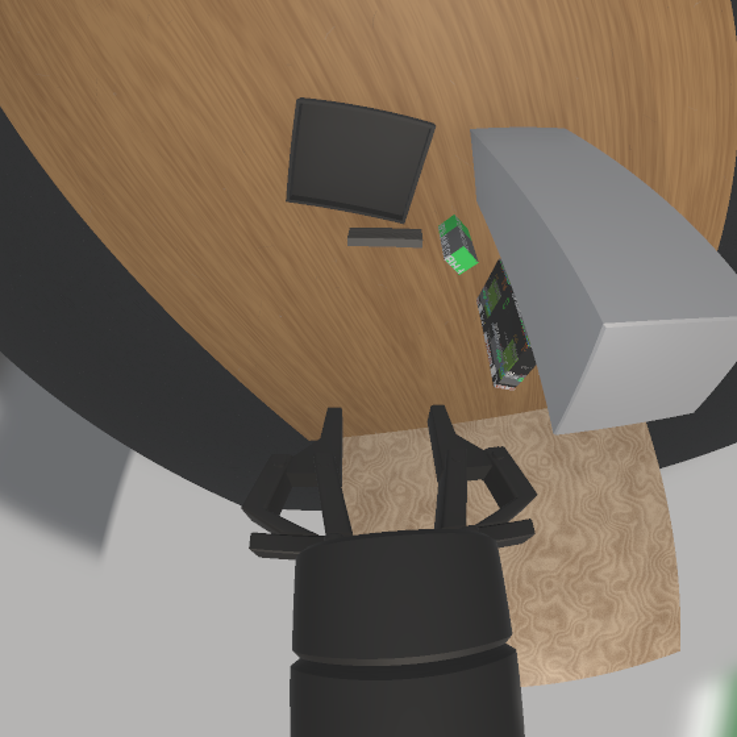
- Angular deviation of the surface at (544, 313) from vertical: 0 degrees
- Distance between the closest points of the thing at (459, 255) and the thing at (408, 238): 14 millimeters
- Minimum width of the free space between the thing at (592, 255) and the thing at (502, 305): 61 millimeters
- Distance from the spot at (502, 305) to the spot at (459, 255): 68 millimeters
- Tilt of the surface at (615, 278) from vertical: 0 degrees
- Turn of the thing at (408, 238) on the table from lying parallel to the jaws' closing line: 2 degrees
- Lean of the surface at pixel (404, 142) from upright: 90 degrees
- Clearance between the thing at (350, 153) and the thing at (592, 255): 26 millimeters
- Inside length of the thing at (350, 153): 93 millimeters
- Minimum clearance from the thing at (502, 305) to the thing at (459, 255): 44 millimeters
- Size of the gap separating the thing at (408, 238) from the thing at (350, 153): 11 millimeters
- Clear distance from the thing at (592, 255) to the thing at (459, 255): 22 millimeters
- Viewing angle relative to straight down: 53 degrees
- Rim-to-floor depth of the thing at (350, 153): 10 millimeters
